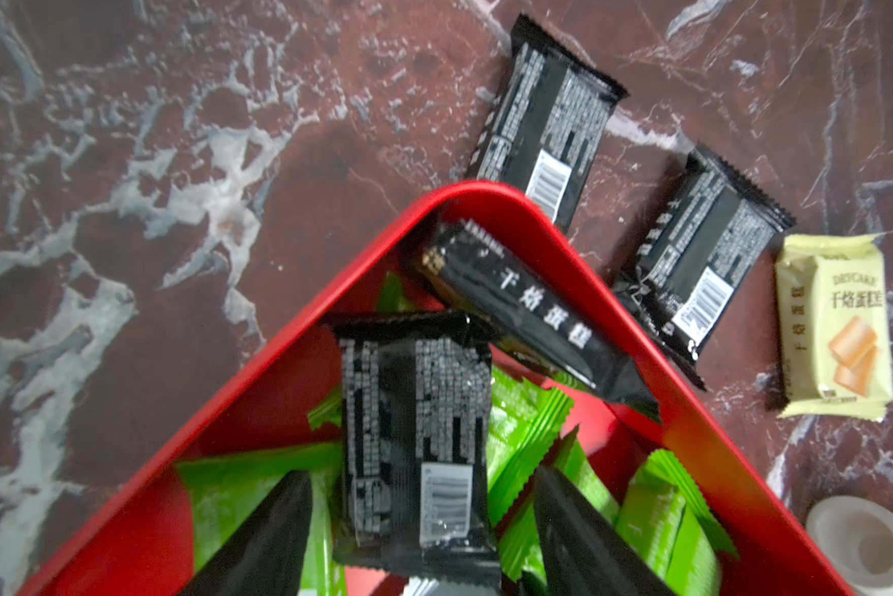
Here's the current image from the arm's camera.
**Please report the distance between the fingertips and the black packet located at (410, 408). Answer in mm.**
20mm

